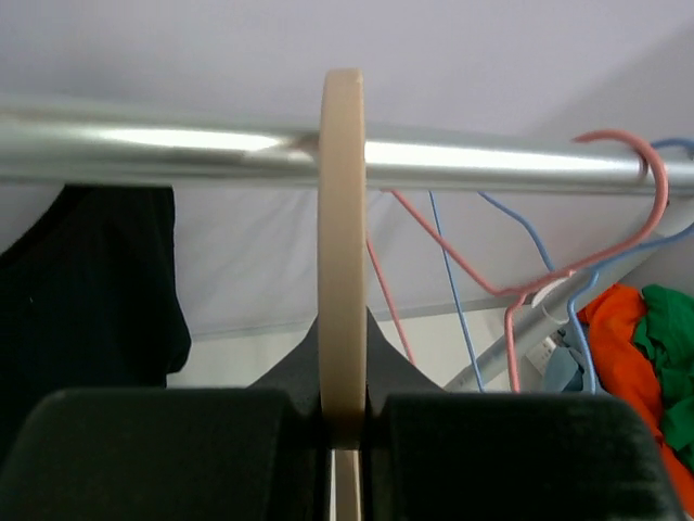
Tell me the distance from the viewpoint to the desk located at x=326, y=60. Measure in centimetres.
I'd need a view that shows the desk, and this one doesn't.

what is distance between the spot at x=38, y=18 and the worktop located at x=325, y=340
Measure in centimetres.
I can't spot any worktop.

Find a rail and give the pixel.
x=163, y=147

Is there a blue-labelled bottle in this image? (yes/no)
No.

